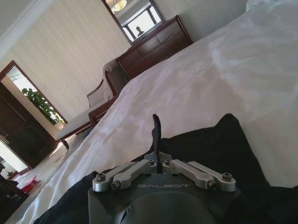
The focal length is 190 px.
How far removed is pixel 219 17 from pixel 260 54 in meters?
2.955

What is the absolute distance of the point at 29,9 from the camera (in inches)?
134.25

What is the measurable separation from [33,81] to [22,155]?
1705mm

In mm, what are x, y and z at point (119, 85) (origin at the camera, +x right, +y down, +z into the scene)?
(-502, -450, 3211)

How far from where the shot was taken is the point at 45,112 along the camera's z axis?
5188mm

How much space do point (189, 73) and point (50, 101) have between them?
4304mm

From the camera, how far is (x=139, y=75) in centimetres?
143.7

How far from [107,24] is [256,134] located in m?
3.544

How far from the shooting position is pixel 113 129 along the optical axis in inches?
26.54

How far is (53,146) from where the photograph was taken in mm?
4868

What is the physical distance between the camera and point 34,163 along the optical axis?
434.0 cm

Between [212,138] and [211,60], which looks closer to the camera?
[212,138]

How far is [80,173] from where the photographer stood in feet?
1.695

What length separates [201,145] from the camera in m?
0.331

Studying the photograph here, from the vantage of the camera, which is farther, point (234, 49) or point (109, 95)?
point (109, 95)

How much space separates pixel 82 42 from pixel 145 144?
361.9cm

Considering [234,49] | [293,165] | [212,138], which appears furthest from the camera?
[234,49]

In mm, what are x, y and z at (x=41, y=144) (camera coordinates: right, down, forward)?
(-2684, 818, 4652)

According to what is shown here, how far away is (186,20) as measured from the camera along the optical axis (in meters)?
3.084

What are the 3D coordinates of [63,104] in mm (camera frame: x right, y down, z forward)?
(-1954, -176, 4266)

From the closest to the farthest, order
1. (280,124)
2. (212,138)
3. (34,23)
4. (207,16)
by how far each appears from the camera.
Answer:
1. (280,124)
2. (212,138)
3. (207,16)
4. (34,23)

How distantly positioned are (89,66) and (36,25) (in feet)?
4.026

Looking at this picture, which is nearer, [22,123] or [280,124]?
[280,124]
